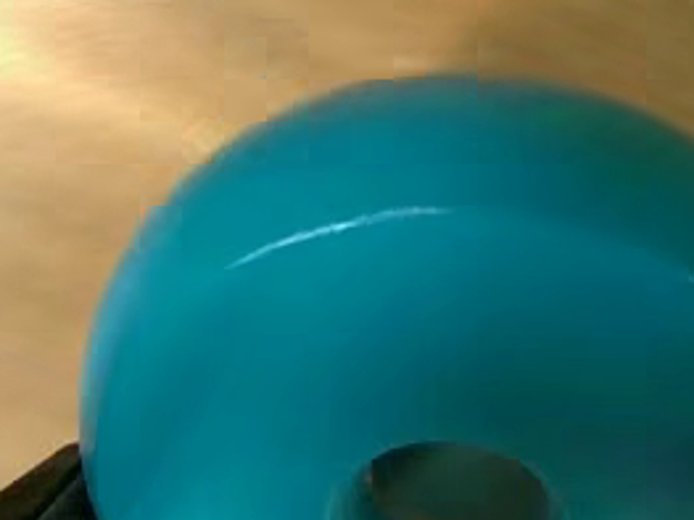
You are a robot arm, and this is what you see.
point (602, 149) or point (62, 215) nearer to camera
point (602, 149)
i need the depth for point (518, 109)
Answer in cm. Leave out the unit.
7.6
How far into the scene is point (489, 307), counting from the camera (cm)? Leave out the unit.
7.0
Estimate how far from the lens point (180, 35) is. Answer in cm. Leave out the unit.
12.5
